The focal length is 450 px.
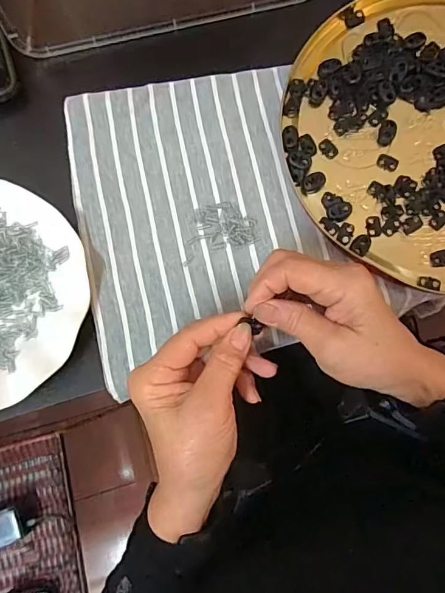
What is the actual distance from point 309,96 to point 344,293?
22.7 centimetres

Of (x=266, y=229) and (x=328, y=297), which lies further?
(x=266, y=229)

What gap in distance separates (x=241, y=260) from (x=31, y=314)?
179 mm

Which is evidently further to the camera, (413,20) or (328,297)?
(413,20)

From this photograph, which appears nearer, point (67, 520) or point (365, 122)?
point (365, 122)

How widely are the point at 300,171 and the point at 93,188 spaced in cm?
18.2

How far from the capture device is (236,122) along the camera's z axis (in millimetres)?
405

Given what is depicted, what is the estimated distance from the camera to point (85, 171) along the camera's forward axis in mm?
399

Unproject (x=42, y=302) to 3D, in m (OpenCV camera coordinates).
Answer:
(-0.147, 0.003, 0.376)

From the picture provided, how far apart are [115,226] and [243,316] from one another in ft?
0.510

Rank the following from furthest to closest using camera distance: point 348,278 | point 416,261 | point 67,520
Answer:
1. point 67,520
2. point 416,261
3. point 348,278

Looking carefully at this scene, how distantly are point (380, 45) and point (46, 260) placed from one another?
0.359 metres

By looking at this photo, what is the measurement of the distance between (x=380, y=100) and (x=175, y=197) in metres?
0.205

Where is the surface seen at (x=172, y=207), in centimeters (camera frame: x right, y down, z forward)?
(-4.3, -7.9, 39.1)

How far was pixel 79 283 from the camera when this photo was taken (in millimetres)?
369

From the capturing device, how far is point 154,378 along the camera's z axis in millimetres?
284

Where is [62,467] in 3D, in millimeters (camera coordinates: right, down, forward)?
(-265, 281, 771)

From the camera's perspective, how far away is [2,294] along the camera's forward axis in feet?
1.240

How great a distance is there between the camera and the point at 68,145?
0.403 metres

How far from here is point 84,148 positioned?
40.3 centimetres

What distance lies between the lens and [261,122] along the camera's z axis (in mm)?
405

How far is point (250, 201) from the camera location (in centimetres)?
39.1

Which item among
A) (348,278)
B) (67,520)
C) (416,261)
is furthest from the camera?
(67,520)
